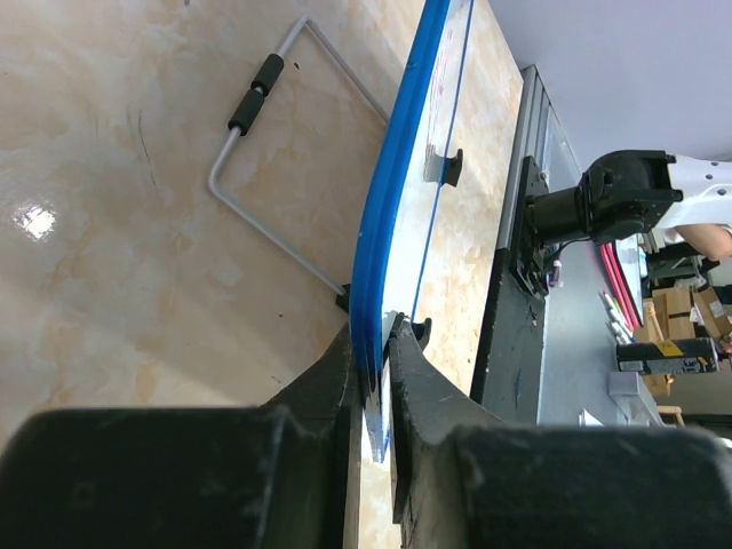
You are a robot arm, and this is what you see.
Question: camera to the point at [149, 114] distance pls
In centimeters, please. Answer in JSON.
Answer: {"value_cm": 19.5}

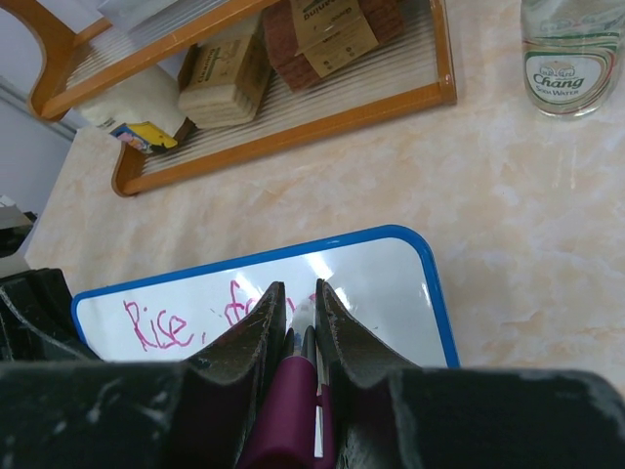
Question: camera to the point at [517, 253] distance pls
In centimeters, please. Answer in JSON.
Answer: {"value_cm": 29.8}

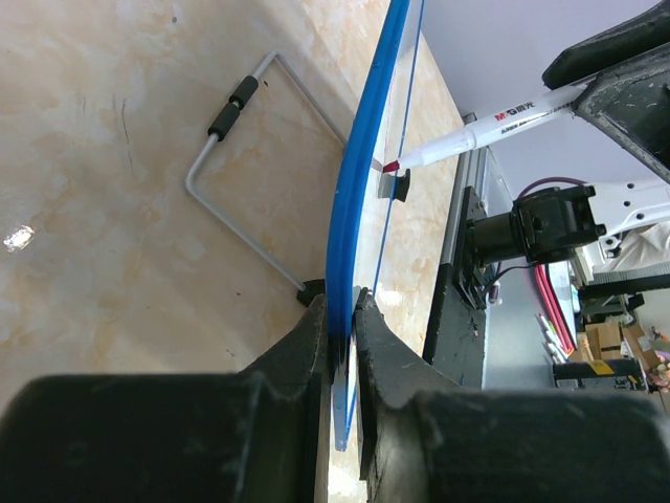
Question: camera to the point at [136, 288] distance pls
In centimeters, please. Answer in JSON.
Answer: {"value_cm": 18.6}

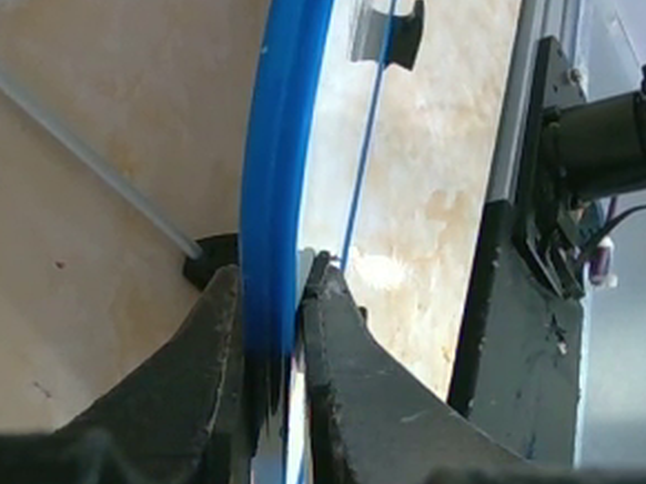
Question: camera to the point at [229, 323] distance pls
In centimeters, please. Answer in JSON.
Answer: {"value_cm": 12.2}

